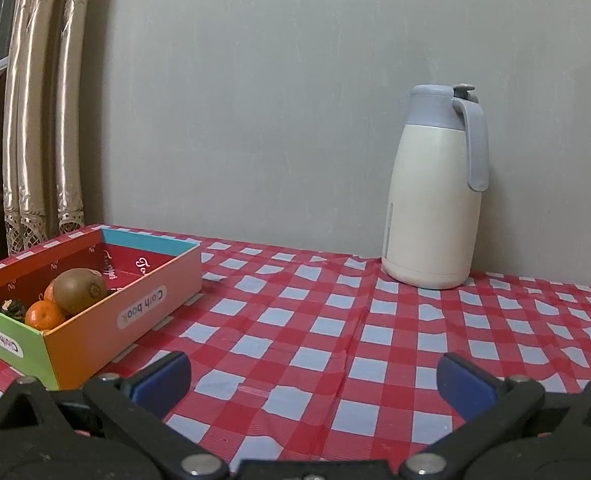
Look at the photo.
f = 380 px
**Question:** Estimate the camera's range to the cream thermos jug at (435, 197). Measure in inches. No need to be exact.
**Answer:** 18 inches

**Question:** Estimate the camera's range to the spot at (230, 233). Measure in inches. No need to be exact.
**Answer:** 27 inches

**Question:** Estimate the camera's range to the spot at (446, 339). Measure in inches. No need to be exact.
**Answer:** 14 inches

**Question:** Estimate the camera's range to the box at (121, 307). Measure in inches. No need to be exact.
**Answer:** 12 inches

